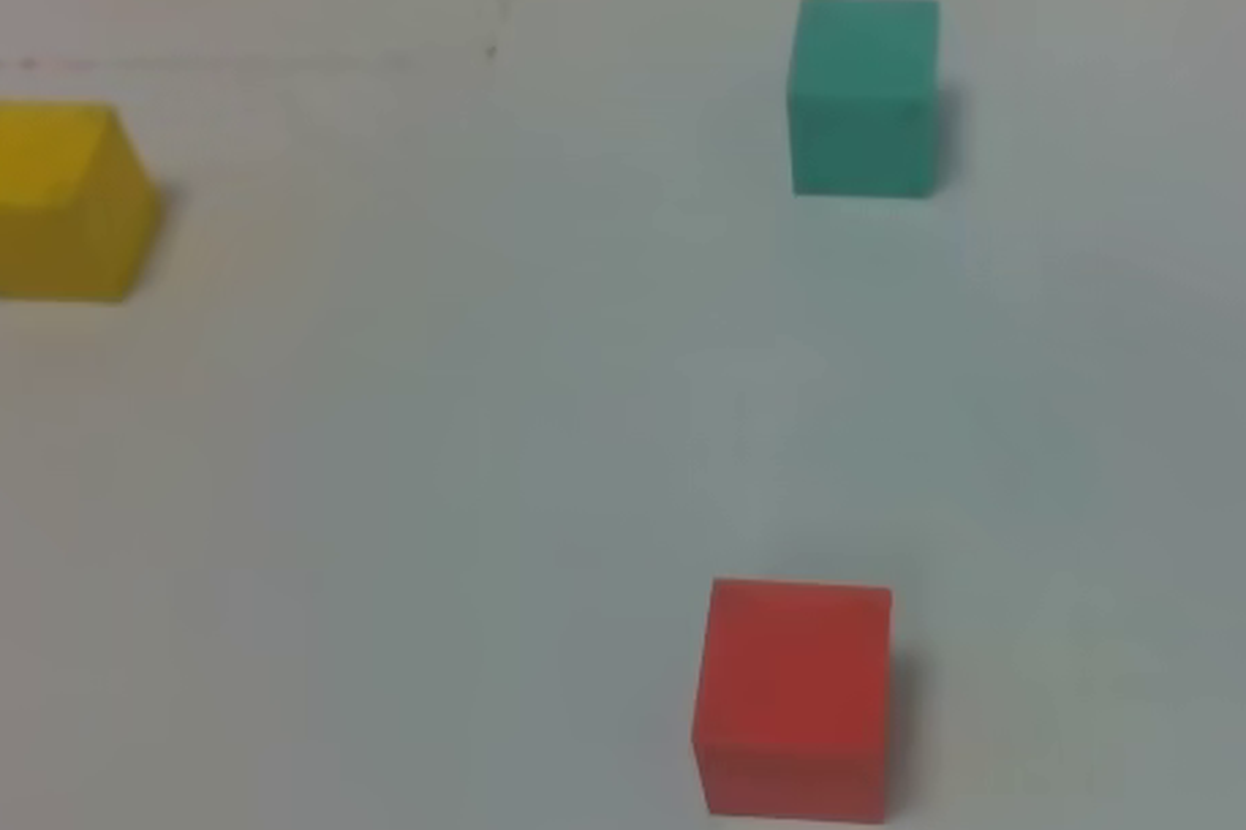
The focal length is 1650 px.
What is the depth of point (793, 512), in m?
0.43
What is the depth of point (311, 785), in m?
0.39
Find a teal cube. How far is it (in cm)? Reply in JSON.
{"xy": [866, 96], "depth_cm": 45.8}
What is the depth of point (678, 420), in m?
0.45
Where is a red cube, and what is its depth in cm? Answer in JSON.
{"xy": [795, 695], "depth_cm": 35.4}
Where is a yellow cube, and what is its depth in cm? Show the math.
Pixel: (39, 200)
Edge pixels: (47, 102), (47, 300)
Size in the image = 300 − 102 = 198 px
Real size ≈ 5.5 cm
Depth = focal length × real size ÷ size in the image = 1650 × 5.5 ÷ 198 = 45.8 cm
